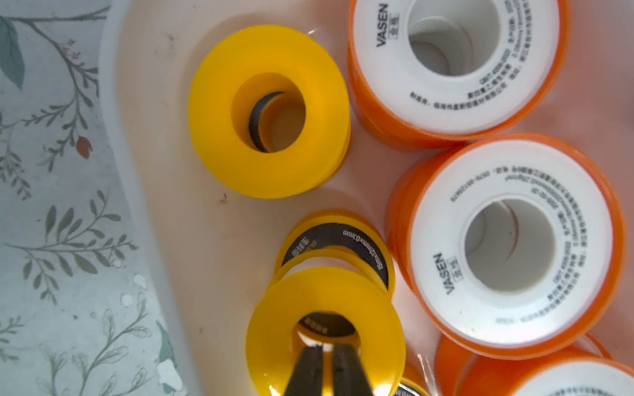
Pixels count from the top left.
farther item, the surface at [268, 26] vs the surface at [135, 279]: surface at [135, 279]
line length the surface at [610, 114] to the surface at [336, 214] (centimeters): 10
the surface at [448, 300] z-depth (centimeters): 10
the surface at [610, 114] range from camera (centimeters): 10
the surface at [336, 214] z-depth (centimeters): 13
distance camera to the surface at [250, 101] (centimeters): 12
